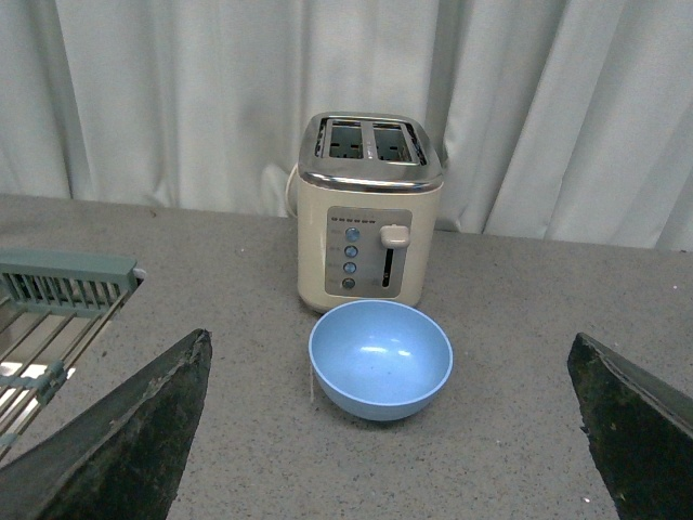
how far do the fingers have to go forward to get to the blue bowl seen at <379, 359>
The blue bowl seen at <379, 359>: 27.0 centimeters.
